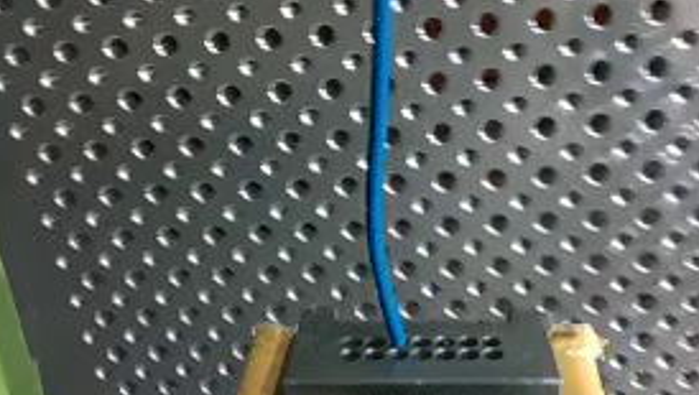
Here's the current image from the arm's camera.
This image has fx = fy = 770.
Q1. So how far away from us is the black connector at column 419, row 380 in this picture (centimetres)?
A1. That's 11.1 centimetres.

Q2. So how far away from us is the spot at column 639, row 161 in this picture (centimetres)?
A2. That's 28.9 centimetres.

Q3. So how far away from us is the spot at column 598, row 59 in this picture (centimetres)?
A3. That's 27.7 centimetres.

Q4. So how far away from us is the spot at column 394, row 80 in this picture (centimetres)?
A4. That's 28.9 centimetres.

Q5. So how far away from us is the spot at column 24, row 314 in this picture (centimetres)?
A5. That's 36.5 centimetres.

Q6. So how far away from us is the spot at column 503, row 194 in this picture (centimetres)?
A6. That's 30.4 centimetres.

